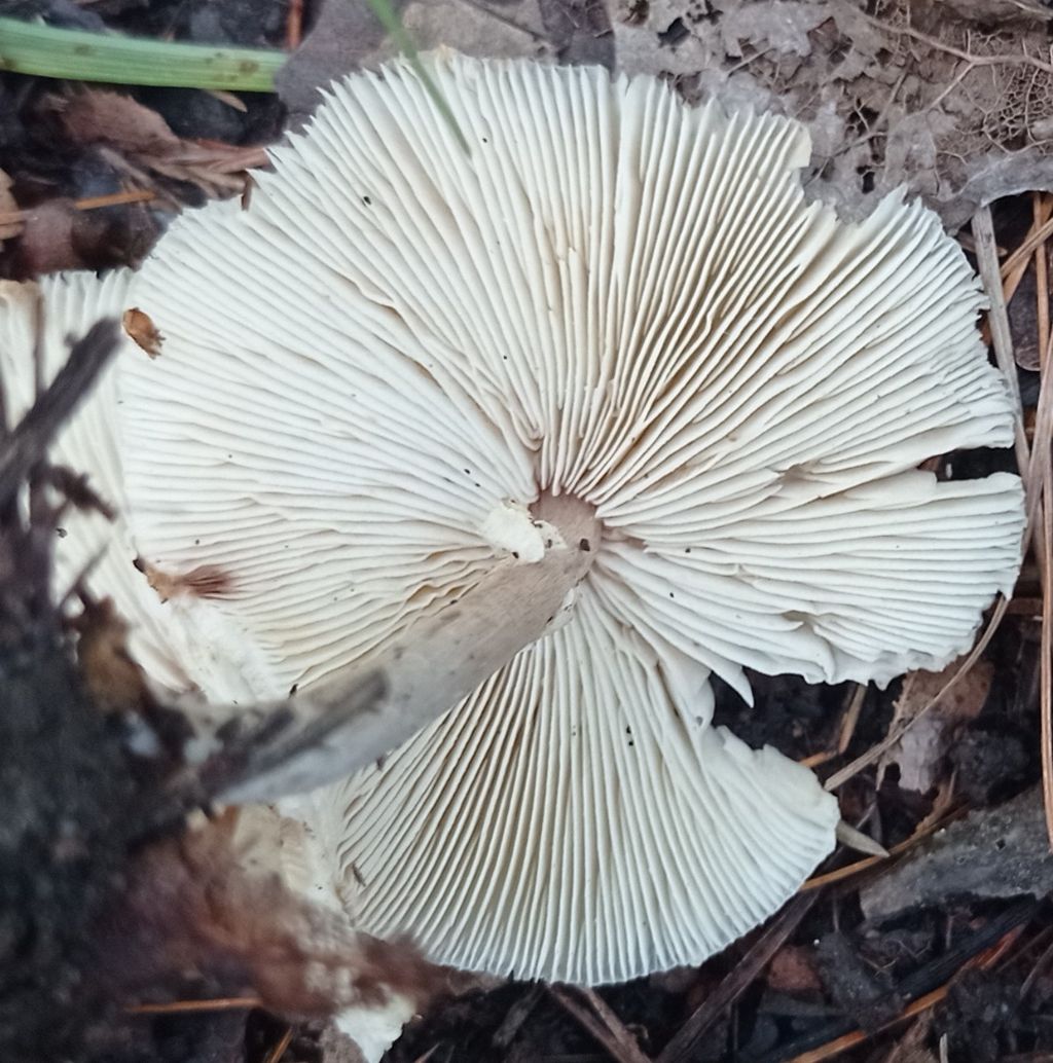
| the white mushroom near (598, 401) width (real) | 0.09 meters |
| the white mushroom near (598, 401) vs the dry brown leaf near (153, 144) closest | The white mushroom |
